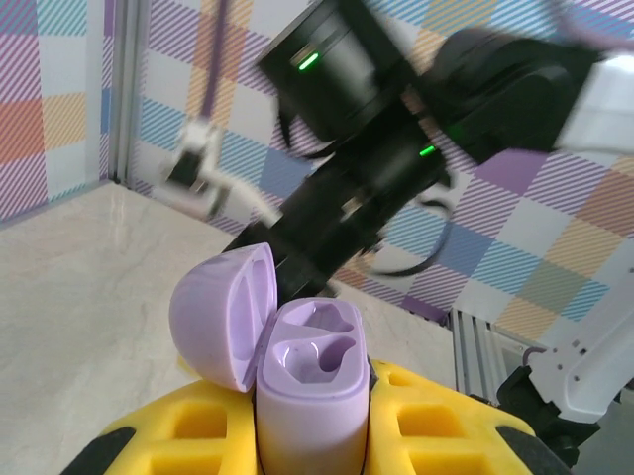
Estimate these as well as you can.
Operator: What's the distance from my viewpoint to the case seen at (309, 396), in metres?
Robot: 0.061
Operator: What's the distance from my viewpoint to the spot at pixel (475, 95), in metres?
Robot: 0.199
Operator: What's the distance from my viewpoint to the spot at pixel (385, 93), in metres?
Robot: 0.210
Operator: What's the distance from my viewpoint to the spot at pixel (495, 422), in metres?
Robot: 0.062
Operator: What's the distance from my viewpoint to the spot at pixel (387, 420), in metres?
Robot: 0.063
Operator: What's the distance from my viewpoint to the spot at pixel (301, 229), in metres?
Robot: 0.228
